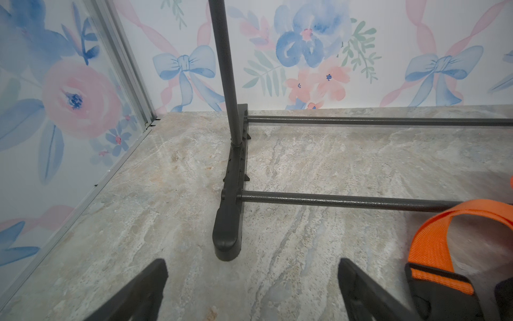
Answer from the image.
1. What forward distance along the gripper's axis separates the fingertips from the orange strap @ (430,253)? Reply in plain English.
Moving straight along its axis, the tool tip reaches the level of the orange strap @ (430,253) after 5.5 centimetres.
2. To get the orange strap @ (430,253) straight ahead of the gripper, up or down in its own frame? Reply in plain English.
In the tool frame, the vertical direction toward the orange strap @ (430,253) is down.
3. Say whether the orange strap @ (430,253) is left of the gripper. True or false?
False.
